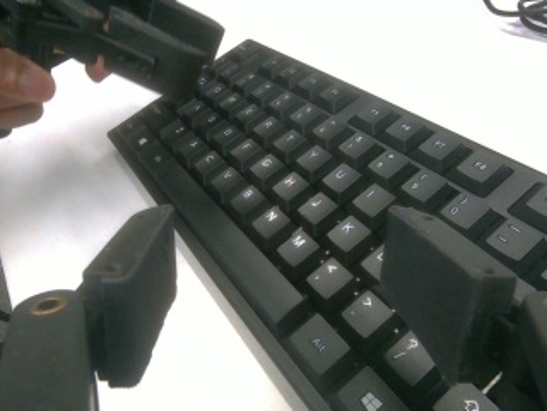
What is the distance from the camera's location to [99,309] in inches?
2.52

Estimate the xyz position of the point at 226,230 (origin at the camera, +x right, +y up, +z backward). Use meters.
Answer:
(-0.022, -0.011, -0.172)

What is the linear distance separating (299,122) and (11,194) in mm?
214

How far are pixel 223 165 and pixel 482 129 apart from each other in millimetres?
137

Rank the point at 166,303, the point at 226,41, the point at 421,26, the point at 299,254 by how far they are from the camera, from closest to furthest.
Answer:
the point at 166,303
the point at 299,254
the point at 421,26
the point at 226,41

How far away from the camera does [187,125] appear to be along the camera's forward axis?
0.764 ft

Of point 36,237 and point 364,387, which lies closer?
point 364,387

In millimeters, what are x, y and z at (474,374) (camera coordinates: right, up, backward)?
(38, -32, -73)

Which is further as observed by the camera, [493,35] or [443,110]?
[493,35]

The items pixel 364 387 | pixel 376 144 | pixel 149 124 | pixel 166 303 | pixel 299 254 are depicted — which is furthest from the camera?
pixel 149 124

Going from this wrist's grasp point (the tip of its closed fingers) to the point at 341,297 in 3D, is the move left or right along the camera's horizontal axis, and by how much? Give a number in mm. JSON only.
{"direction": "right", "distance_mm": 25}

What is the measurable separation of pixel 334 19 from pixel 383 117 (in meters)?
0.159

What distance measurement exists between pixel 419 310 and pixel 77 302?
70 mm

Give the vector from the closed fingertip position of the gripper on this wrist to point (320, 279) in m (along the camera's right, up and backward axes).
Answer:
(0.018, -0.022, -0.031)

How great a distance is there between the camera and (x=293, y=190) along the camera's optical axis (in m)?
0.174

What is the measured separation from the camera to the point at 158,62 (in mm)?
155

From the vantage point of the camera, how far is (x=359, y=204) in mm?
161

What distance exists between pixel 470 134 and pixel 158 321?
0.187 meters

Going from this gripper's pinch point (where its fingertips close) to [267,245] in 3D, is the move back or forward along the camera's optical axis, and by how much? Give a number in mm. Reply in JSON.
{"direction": "forward", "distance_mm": 49}

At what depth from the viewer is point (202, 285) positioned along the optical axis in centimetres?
17.7

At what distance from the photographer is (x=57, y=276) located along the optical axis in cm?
19.9

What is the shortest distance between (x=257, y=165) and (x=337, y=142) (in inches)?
1.65

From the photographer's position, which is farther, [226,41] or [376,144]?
[226,41]

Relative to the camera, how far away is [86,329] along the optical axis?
58 millimetres

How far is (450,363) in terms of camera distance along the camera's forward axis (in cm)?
7.5

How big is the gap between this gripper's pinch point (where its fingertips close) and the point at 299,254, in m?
0.044

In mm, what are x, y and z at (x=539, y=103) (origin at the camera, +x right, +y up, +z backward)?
(139, 53, -205)
